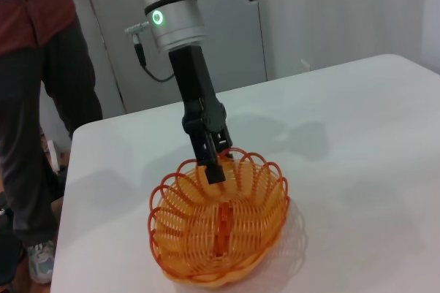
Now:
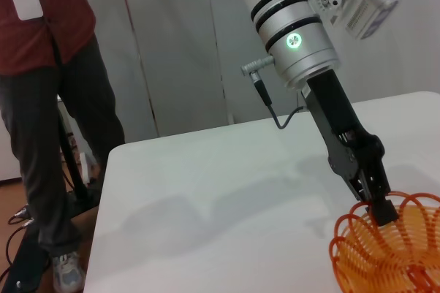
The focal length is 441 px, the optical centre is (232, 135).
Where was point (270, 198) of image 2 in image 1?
hidden
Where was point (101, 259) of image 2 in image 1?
[70, 236]
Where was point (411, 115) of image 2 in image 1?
[374, 77]
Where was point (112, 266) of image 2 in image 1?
[82, 241]
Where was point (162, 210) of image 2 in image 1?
[131, 184]
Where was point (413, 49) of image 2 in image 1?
[375, 13]
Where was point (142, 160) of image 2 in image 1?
[109, 137]
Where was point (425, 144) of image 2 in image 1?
[389, 104]
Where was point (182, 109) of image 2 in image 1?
[151, 91]
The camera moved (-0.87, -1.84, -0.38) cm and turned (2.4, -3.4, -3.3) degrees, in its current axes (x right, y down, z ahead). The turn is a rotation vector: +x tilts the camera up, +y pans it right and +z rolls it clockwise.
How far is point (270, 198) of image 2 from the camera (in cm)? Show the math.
In image 1: hidden, so can't triangulate
Depth by eye ≈ 59.4 cm
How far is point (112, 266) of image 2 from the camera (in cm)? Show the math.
In image 1: (82, 241)
Lens distortion: small
With the camera's turn undone = (82, 241) rotated by (-2.4, 3.4, 3.3) degrees = (103, 251)
Disparity in y = 251 - 266 = -15 px
Pixels from centre = 251 - 135 = 116 px
Depth = (focal length * move down - pixels from centre * move ahead) / disparity = (441 * (-1.84) - 116 * (-0.38)) / (-15) = (-811.44 - (-44.08)) / (-15) = -767.36 / (-15) = 51.2 cm
